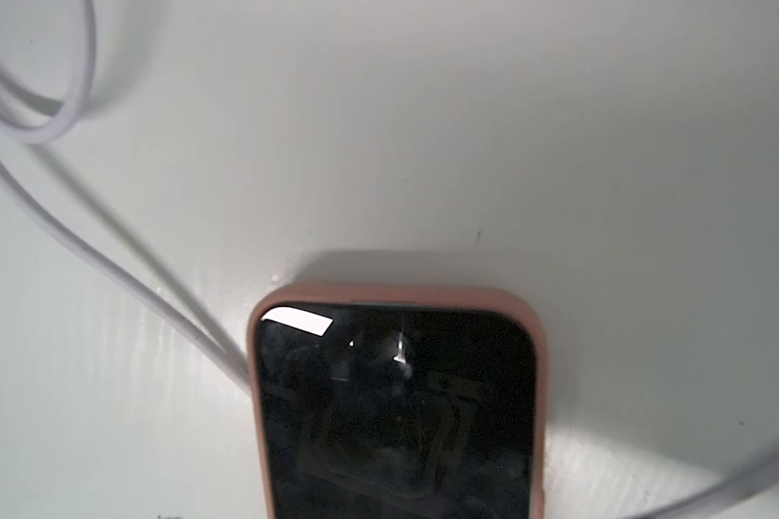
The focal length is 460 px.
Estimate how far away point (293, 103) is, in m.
0.115
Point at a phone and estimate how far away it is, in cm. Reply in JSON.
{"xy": [398, 381], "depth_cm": 11.3}
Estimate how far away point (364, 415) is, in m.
0.117
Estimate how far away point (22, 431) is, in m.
0.160
